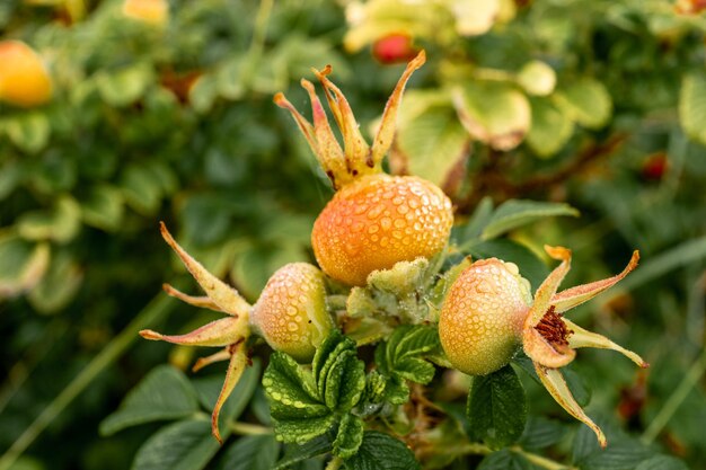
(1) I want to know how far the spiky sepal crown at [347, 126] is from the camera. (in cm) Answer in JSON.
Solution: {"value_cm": 17.9}
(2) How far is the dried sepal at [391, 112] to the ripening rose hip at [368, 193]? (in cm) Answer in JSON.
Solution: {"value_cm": 1.4}
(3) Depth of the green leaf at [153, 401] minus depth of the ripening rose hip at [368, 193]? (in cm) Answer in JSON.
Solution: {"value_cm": 5.4}
